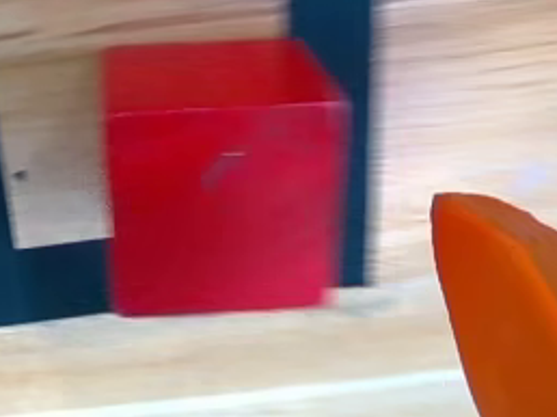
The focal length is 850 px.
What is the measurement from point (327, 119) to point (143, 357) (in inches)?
3.55

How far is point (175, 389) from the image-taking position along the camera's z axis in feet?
0.694

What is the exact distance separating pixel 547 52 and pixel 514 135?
1.9 centimetres

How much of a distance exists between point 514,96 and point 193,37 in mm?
71

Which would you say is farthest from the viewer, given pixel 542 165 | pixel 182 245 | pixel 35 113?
pixel 542 165

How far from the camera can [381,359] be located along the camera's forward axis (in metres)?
0.219

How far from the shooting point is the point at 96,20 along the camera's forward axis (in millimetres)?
168

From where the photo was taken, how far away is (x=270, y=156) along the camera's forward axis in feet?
0.472

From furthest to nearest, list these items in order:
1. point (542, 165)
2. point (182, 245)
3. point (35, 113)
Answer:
point (542, 165)
point (35, 113)
point (182, 245)

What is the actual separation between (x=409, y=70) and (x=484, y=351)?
0.077 m

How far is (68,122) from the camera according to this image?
176mm

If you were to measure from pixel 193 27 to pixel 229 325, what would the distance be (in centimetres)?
7.3

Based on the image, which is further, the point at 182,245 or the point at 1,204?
the point at 1,204

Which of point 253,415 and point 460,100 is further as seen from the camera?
point 253,415

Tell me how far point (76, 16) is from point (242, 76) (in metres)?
0.039

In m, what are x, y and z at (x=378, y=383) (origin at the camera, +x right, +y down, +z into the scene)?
(0.024, 0.044, 0.222)

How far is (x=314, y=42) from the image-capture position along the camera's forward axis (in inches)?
7.06

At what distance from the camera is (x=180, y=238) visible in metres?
0.147

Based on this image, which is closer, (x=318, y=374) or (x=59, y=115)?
(x=59, y=115)

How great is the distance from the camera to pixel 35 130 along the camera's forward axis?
0.175m

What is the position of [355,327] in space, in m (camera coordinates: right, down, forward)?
(0.018, 0.029, 0.213)

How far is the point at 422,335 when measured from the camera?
0.716 feet

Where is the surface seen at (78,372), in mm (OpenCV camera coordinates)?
(-49, 40, 204)
